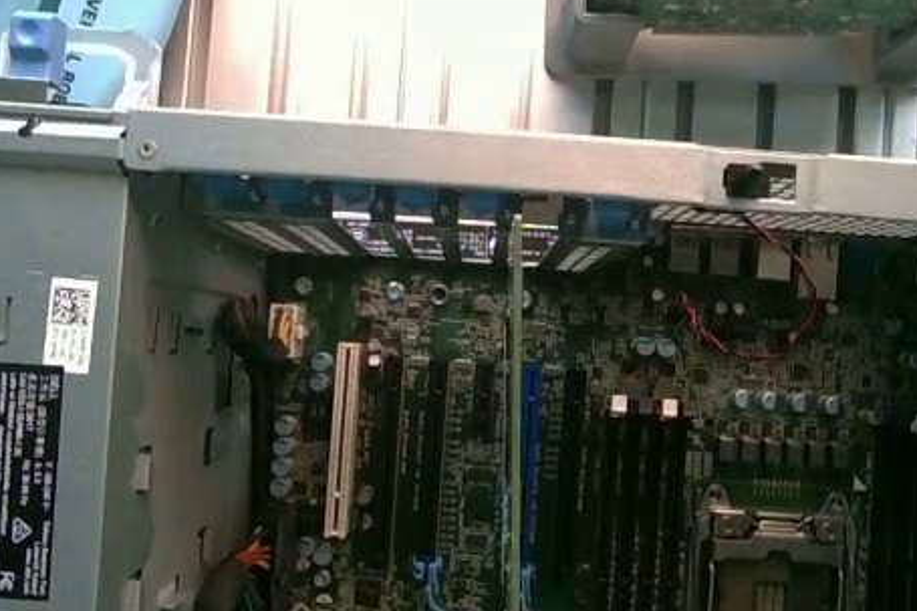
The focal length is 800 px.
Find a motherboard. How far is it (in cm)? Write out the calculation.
Pixel: (704, 394)
Endpoints: (268, 467), (876, 486)
Apparent size = √((876 - 268)² + (486 - 467)²) = 608 px
Physical size ≈ 27.6 cm
Distance = focal length · physical size / apparent size = 800 · 27.6 / 608 = 36.3 cm
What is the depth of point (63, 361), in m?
0.217
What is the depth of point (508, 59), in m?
0.383
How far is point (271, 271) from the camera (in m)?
0.362
